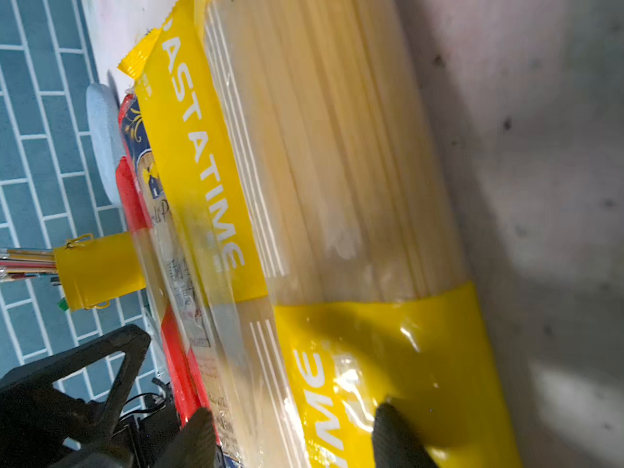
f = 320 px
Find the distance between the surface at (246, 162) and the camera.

0.120 m

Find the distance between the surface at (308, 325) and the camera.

0.102 m

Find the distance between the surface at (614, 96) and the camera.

0.064 m

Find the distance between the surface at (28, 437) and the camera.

0.149 m

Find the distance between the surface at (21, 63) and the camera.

0.485 m

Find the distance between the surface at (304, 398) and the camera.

0.111 m

